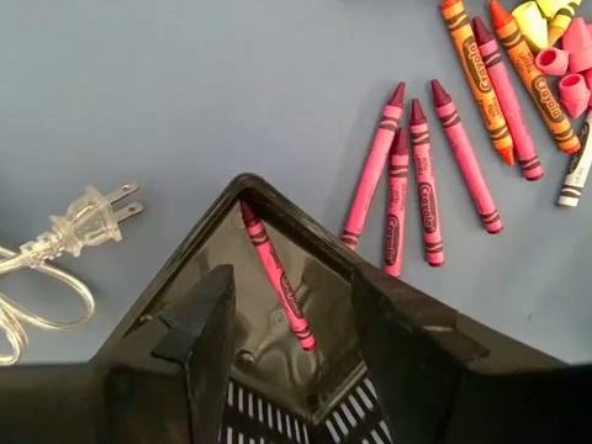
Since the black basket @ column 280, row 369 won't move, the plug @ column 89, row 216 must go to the right in the image to meet it.
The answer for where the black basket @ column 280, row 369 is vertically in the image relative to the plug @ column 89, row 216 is down.
